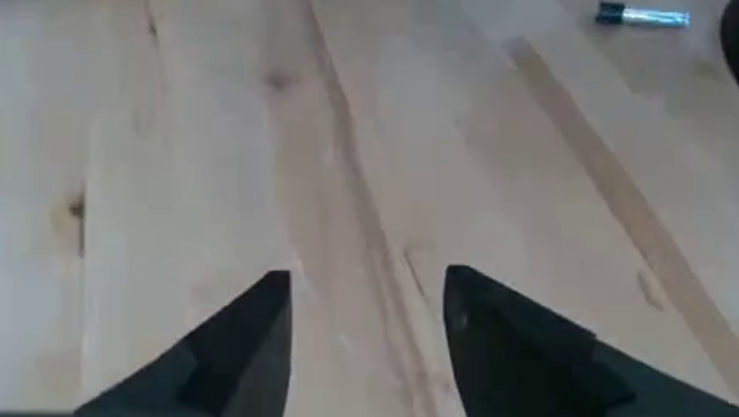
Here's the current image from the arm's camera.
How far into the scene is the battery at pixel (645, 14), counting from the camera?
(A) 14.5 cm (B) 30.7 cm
(B) 30.7 cm
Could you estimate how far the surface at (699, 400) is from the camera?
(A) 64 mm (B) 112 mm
(A) 64 mm
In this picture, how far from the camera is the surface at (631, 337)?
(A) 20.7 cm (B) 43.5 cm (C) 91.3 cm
(A) 20.7 cm
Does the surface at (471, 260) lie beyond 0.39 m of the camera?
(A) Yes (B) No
(B) No
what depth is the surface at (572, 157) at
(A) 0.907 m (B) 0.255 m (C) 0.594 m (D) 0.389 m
(B) 0.255 m
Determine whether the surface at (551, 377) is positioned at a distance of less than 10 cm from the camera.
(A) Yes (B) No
(A) Yes
